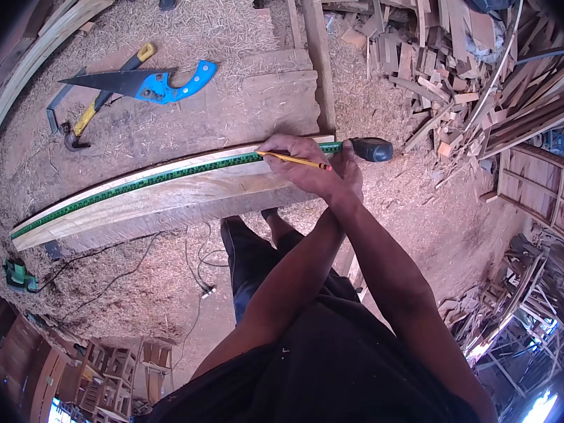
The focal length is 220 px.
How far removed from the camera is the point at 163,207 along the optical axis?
0.45m

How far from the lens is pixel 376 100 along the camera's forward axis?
82.4cm

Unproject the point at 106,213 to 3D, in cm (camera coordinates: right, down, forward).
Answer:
(-44.5, 0.2, 41.2)

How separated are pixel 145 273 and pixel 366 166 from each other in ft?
4.83

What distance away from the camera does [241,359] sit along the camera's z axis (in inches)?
7.76

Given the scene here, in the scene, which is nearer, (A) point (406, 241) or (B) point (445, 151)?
(B) point (445, 151)

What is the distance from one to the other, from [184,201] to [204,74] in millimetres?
274

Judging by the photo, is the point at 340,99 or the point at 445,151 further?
the point at 445,151

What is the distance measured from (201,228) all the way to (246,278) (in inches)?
30.71

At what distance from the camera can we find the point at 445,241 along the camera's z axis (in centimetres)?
165.6

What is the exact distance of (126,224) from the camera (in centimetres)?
46.6

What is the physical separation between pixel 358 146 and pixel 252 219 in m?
0.96

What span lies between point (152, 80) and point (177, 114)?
10.3cm

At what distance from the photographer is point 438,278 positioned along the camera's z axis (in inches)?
71.67

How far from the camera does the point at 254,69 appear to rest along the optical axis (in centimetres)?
37.2

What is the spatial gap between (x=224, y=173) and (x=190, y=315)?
150.8cm

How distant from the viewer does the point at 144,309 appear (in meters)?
1.19

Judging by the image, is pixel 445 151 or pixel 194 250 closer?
pixel 445 151

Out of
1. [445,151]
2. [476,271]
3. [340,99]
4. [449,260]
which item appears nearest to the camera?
[340,99]

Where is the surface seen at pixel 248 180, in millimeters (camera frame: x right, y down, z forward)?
(-71, -66, 455)

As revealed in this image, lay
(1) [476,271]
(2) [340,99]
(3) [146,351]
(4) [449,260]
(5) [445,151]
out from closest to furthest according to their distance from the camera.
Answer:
1. (2) [340,99]
2. (5) [445,151]
3. (3) [146,351]
4. (4) [449,260]
5. (1) [476,271]

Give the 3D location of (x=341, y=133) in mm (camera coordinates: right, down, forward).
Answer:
(268, -353, 905)

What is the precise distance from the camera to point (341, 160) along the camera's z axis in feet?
1.44
